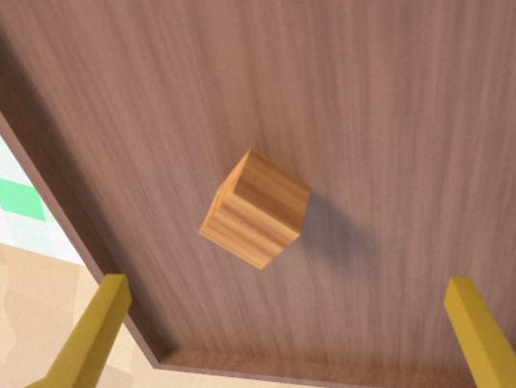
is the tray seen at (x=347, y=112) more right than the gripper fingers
yes
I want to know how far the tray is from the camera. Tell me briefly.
Maybe 5.9 inches.
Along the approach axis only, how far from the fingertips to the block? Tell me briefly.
1.4 inches more.
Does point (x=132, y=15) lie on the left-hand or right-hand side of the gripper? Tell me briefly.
From what I can see, left.
